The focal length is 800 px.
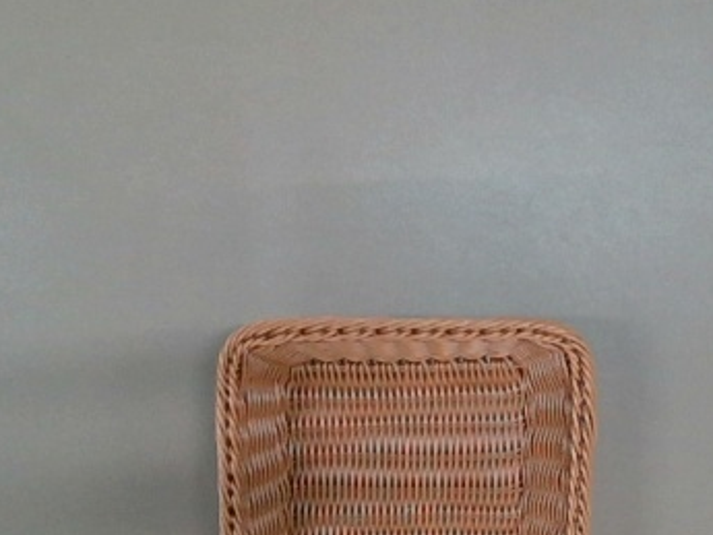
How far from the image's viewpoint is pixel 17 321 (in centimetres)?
58.6

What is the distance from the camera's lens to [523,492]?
549 mm

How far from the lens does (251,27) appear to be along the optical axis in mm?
569

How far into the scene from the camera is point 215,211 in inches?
22.56

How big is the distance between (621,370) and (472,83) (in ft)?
0.74

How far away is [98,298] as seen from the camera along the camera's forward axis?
58.1 centimetres

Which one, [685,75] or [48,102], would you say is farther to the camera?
[48,102]

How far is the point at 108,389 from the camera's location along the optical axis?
58.1cm

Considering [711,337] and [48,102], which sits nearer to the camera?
[711,337]

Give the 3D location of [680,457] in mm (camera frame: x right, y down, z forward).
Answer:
(235, 137, 547)

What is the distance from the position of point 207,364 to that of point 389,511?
0.543 ft

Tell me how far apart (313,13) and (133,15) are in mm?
120

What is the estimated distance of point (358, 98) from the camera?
1.849 feet

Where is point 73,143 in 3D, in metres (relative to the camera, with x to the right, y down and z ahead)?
(-0.191, -0.083, 0.581)

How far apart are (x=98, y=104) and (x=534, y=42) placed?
29.9 centimetres

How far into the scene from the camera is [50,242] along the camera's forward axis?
58.3 cm

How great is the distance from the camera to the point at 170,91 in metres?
0.57

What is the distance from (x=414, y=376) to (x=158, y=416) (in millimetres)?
185

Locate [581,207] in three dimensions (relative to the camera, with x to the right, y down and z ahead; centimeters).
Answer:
(15.7, -4.2, 55.1)

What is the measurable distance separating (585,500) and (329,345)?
0.649 feet
